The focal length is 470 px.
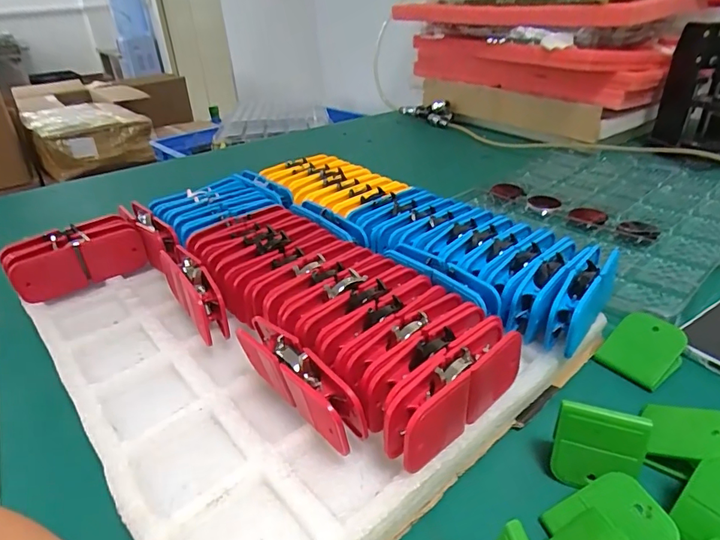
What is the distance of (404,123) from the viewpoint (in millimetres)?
1016

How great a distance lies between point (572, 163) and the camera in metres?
0.76

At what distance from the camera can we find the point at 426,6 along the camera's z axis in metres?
0.97

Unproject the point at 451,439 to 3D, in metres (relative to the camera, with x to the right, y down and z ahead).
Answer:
(0.056, 0.103, 0.287)

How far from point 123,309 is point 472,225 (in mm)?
327

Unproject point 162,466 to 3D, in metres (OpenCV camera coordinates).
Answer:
(-0.121, 0.120, 0.289)

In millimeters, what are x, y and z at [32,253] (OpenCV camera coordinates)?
(-298, -15, 430)

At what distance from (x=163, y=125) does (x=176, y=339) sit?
5.914ft

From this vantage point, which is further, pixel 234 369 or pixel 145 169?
pixel 145 169

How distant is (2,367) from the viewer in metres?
0.40

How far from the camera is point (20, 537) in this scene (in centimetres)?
23.1

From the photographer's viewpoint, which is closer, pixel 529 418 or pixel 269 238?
pixel 529 418

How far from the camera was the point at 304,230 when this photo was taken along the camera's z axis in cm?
44.4

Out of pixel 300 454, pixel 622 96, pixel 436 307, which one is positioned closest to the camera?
pixel 300 454

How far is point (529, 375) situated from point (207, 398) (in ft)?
0.74

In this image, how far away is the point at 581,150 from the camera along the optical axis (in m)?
0.79

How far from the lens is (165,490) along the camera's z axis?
10.86 inches

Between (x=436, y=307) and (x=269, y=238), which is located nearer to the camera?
(x=436, y=307)

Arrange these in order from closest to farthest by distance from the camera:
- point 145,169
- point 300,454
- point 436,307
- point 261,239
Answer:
point 300,454 < point 436,307 < point 261,239 < point 145,169

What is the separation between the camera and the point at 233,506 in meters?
0.27

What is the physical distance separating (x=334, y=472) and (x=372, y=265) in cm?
15.8

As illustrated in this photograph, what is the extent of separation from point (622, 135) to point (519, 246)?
22.54 inches

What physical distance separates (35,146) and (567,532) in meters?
1.64
